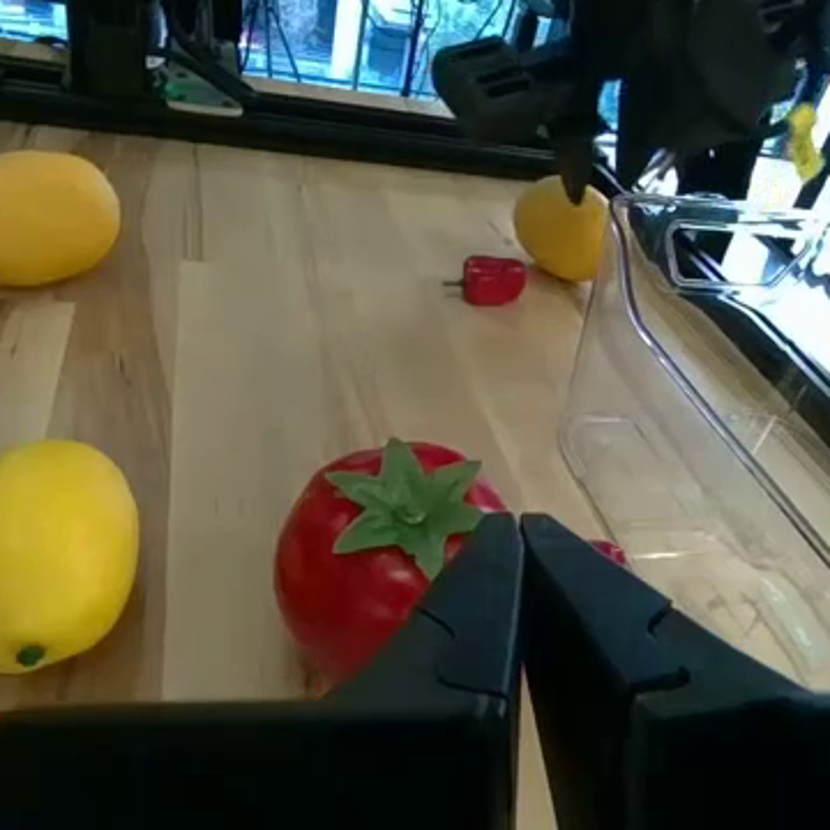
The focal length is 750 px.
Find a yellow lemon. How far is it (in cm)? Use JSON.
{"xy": [26, 210], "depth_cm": 31.6}
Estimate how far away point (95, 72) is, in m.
0.49
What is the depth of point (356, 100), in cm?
63.0
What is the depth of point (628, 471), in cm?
33.7
